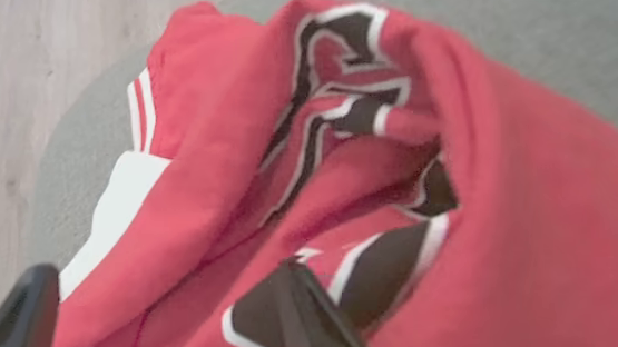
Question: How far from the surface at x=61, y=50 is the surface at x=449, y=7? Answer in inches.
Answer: Around 36.0 inches.

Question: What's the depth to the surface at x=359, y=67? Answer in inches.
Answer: Looks like 5.0 inches.

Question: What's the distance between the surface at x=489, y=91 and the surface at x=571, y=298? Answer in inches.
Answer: It's about 1.6 inches.

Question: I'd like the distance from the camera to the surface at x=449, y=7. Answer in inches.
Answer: It's roughly 10.5 inches from the lens.

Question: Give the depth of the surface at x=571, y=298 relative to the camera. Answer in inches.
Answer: About 4.4 inches from the camera.

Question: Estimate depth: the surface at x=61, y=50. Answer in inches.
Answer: That's 39.3 inches.

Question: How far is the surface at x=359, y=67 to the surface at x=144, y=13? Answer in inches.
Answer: Straight line: 37.1 inches.

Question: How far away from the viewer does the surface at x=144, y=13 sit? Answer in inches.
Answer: Looks like 38.5 inches.

